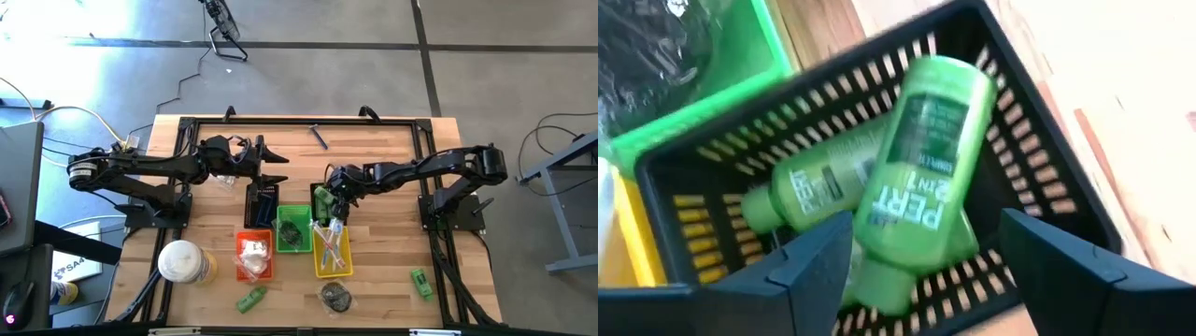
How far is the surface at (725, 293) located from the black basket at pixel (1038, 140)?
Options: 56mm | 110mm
110mm
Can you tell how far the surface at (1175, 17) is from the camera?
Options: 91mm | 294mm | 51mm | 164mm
164mm
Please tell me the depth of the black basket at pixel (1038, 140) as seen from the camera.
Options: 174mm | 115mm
115mm
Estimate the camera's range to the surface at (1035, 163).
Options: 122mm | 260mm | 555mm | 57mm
122mm
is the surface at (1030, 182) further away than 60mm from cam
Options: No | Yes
Yes
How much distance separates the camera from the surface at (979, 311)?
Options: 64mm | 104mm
104mm
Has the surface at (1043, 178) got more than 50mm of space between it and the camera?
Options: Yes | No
Yes
